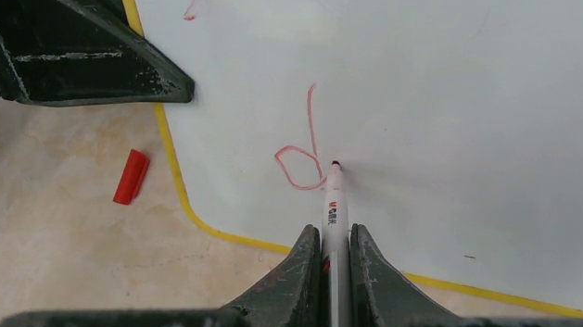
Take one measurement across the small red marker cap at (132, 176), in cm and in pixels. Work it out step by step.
Real size: about 4.0 cm
Edge pixels: (123, 204), (141, 153)
Size in pixels = sqrt((141 - 123)^2 + (204 - 153)^2) = 54 px
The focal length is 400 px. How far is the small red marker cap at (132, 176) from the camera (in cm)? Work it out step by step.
Depth = focal length * real size / size in pixels = 400 * 4.0 / 54 = 29.6 cm
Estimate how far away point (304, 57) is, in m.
0.177
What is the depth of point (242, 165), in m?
0.222
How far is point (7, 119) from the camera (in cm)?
33.8
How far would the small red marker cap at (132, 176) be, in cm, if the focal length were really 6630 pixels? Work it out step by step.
Depth = focal length * real size / size in pixels = 6630 * 4.0 / 54 = 491.1 cm
